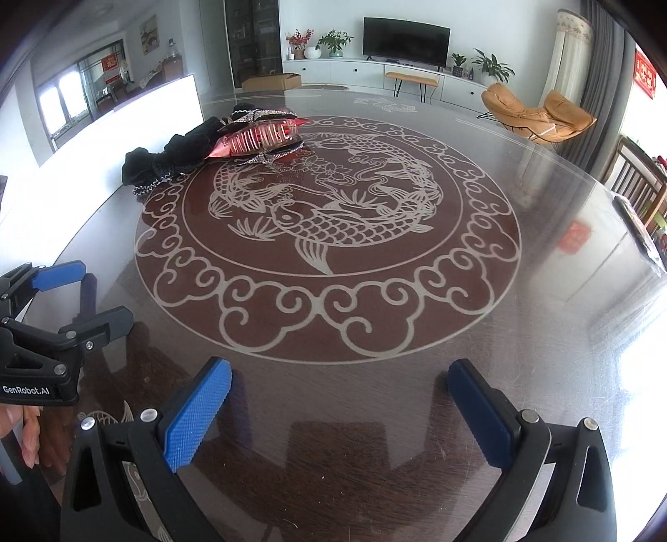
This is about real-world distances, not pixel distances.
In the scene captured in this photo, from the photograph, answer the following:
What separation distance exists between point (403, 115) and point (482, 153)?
0.141 metres

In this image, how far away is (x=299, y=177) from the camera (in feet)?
0.677

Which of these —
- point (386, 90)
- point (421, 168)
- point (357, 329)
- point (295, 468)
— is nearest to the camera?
point (295, 468)

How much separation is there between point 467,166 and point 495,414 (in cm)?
25.6

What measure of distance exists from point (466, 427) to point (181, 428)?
117 millimetres

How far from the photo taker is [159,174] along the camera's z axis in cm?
19.7

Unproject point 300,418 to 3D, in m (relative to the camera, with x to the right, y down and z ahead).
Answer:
(-0.016, 0.058, 0.101)

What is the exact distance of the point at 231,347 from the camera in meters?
0.120

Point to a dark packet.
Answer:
(642, 233)

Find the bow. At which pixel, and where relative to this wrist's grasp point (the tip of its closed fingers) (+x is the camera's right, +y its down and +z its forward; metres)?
(150, 166), offset (-0.191, -0.158, 0.059)

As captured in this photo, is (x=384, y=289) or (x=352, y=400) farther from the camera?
(x=384, y=289)

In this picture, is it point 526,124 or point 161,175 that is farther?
point 526,124

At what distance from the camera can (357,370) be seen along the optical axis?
0.114 m

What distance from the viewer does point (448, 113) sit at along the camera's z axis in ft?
1.180

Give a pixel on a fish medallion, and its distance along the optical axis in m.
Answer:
[329,225], 0.169 m

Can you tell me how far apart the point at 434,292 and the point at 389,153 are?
0.563ft

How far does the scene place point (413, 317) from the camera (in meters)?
0.130

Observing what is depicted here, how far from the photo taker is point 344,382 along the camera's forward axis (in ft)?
0.363

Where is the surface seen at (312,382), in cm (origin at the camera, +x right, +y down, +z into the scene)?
(-1.1, 4.4, 11.1)

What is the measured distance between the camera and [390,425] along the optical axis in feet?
0.325
